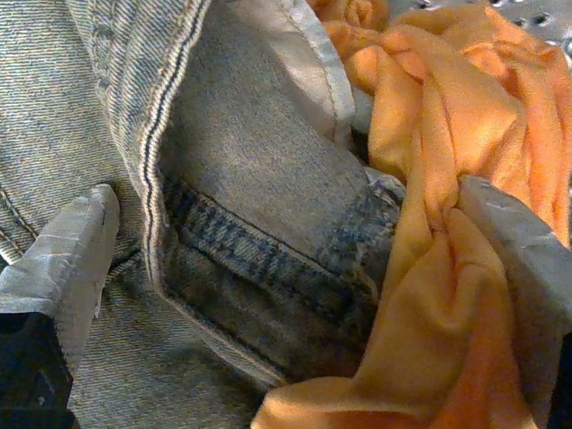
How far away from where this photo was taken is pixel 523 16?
0.245m

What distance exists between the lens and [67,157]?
0.375 ft

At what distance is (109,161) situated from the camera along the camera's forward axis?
0.118 metres

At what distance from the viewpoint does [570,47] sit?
0.228m

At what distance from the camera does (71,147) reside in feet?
0.372
